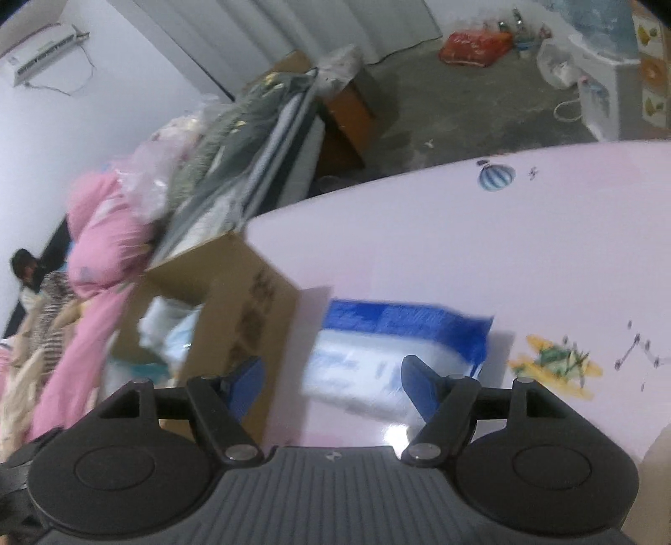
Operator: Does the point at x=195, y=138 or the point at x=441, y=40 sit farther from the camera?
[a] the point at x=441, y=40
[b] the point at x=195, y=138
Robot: a
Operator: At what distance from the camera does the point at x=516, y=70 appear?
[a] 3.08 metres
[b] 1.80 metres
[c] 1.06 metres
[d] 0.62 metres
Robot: c
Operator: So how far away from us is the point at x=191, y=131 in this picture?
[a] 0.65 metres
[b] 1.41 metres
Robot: a
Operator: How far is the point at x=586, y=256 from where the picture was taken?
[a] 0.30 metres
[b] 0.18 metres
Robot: b
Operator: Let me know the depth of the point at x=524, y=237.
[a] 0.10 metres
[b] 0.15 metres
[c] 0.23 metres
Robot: c
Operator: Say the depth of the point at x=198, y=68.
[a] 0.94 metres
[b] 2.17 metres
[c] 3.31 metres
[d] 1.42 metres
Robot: b
